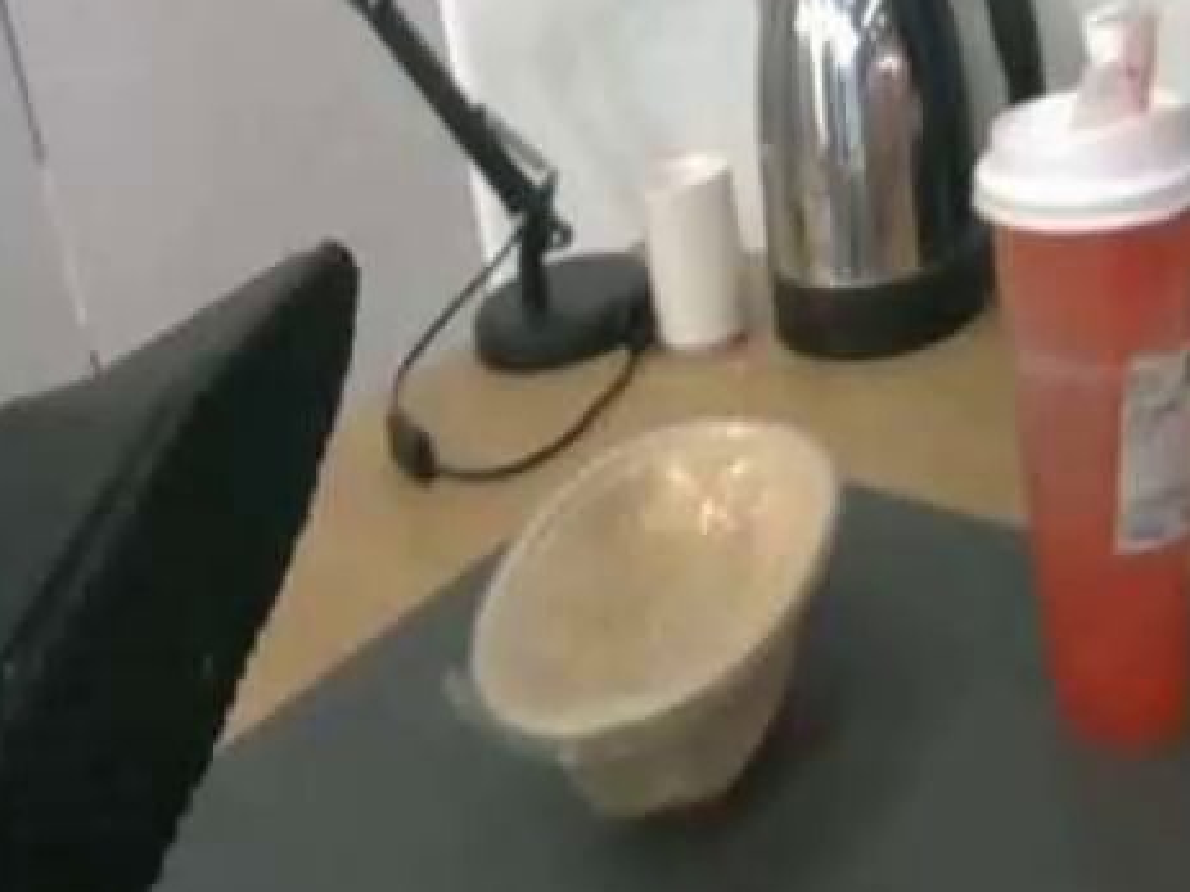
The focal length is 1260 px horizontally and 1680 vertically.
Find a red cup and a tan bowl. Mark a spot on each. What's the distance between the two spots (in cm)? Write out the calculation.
Red cup: pixel (1106, 443), depth ≈ 45.9 cm
Tan bowl: pixel (659, 597), depth ≈ 59.4 cm
Difference across the image ≈ 18.8 cm
Depth difference = 59.4 - 45.9 = 13.5 cm
Straight-line distance = √(difference across the image² + depth difference²) = √(18.8² + 13.5²) = 23.1 cm
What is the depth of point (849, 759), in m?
0.53
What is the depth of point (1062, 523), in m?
0.48
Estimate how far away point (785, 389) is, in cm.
85.1
